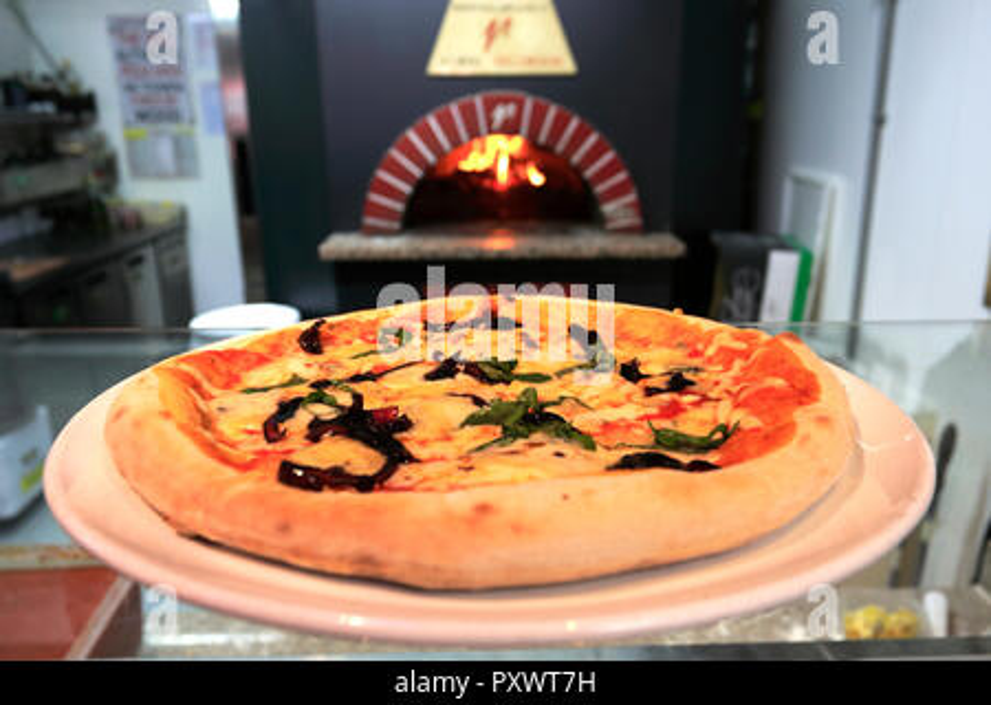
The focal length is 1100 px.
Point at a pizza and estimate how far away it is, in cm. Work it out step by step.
Position in the image: (483, 441)
Opposite edges: (113, 448), (853, 435)
Span in pixels = √((853 - 113)² + (448 - 435)²) = 740 px
Real span ≈ 32.4 cm
Depth = focal length · real span / span in pixels = 1100 · 32.4 / 740 = 48.2 cm
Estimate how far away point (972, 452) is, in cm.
53.2
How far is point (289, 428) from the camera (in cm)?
50.6
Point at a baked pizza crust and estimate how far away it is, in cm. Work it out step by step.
Position in the image: (489, 510)
Opposite edges: (120, 470), (813, 503)
Span in pixels = √((813 - 120)² + (503 - 470)²) = 694 px
Real span ≈ 25.9 cm
Depth = focal length · real span / span in pixels = 1100 · 25.9 / 694 = 41.1 cm
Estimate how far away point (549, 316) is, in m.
0.61
